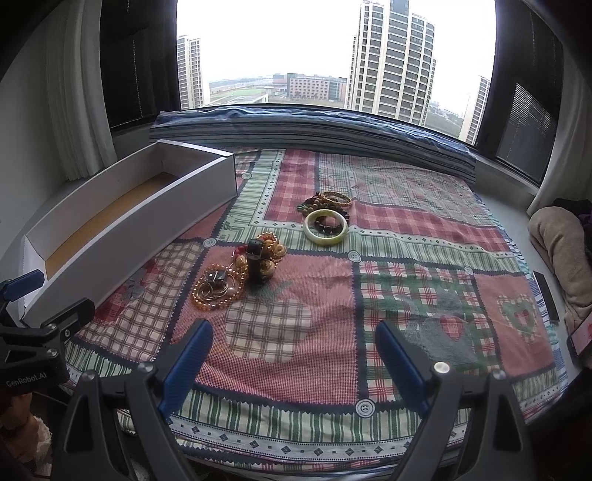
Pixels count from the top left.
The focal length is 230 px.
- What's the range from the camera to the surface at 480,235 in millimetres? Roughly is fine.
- 426 mm.
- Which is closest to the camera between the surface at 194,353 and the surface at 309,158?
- The surface at 194,353.
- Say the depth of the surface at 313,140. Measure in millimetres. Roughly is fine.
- 636 mm.
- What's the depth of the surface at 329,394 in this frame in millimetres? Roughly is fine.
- 217 mm.
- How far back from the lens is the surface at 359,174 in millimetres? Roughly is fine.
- 560 mm.
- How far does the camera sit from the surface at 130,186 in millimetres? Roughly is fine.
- 496 mm.
